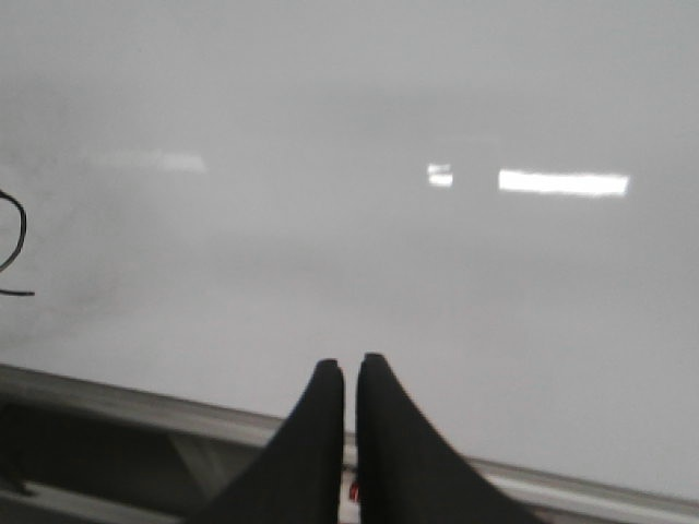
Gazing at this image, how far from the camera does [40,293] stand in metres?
0.334

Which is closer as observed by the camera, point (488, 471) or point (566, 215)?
point (566, 215)

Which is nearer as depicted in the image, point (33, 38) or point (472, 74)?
point (472, 74)

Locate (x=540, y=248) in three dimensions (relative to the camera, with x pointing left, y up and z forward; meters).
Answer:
(-0.091, 0.001, 0.262)

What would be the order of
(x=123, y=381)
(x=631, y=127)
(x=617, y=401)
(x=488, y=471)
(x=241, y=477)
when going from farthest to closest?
(x=123, y=381) → (x=488, y=471) → (x=617, y=401) → (x=631, y=127) → (x=241, y=477)

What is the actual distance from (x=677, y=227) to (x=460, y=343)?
11.5cm

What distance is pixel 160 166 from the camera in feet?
0.980

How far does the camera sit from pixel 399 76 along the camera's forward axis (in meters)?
0.259

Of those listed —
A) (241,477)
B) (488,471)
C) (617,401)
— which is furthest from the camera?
(488,471)

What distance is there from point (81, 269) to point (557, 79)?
0.928ft

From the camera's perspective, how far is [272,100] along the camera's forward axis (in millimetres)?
276

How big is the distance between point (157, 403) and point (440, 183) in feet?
0.711

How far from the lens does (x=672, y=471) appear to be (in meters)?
0.269

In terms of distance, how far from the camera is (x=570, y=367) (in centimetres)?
27.1

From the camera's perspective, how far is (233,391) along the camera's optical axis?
1.045 ft

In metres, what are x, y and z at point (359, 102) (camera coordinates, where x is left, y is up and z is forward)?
(-0.003, 0.074, 0.266)

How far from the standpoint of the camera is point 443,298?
27.8 cm

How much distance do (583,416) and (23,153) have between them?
0.344 m

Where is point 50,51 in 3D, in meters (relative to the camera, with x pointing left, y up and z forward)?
(0.167, 0.110, 0.298)

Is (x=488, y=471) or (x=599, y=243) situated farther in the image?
(x=488, y=471)

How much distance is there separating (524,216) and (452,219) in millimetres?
34

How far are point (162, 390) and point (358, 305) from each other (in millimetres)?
138

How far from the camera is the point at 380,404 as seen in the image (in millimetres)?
91
